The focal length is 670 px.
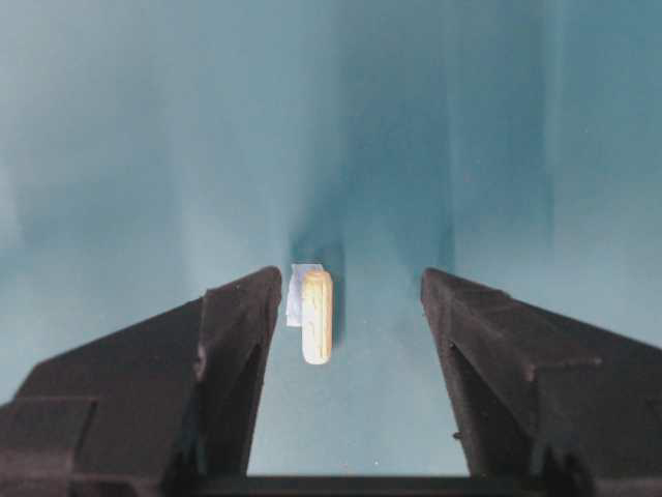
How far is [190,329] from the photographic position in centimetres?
10.7

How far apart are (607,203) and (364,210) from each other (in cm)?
5.4

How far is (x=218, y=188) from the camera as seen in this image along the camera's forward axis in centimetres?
15.9

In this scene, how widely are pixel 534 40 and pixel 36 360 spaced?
144 mm

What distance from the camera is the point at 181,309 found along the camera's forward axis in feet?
0.39

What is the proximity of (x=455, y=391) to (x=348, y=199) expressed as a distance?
0.165ft

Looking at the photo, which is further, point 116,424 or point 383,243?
point 383,243

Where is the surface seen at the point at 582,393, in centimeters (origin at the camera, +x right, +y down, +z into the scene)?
(3.1, 1.7, 8.1)

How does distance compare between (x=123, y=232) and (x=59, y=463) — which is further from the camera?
(x=123, y=232)

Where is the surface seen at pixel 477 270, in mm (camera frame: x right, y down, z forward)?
(35, 3, 157)

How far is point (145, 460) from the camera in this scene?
0.256ft

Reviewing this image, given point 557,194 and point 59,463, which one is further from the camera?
point 557,194

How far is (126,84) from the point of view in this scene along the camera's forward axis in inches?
6.11

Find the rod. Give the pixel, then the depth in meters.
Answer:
(318,316), 0.155 meters

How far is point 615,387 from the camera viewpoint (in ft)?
0.27

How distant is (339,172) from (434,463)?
0.08 meters

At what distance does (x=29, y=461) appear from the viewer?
78mm

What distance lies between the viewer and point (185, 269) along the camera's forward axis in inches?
6.46

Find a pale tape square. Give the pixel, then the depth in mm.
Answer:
(298,295), 161 mm
